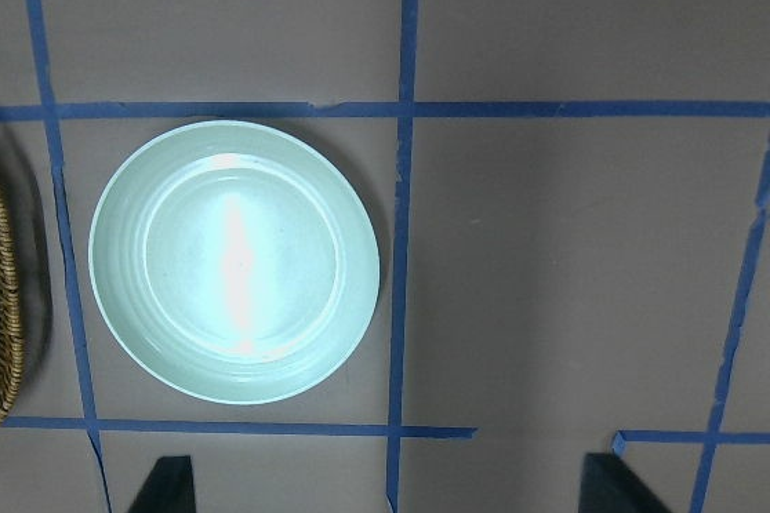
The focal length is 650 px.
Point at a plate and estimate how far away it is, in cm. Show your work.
Pixel: (235, 273)
Endpoints: (129, 157), (337, 366)
Apparent span = sqrt((337 - 129)^2 + (366 - 157)^2) = 295 px
Real span: about 19.6 cm
Depth = focal length * real span / apparent span = 650 * 19.6 / 295 = 43.2 cm
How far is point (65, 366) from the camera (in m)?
0.492
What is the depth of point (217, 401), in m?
0.495
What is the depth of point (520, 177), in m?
0.429
